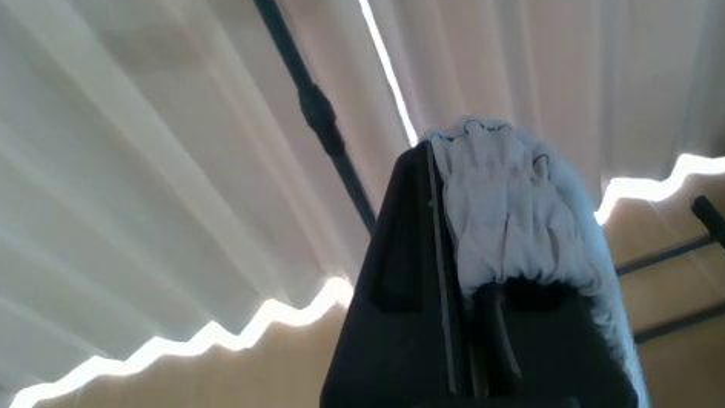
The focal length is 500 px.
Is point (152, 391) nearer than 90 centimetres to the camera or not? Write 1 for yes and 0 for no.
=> 0
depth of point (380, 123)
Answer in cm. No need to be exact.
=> 90 centimetres
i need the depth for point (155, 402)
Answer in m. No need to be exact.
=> 1.38 metres
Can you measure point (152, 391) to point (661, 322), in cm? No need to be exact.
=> 127 centimetres
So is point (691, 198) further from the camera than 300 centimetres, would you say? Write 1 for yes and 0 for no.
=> 0
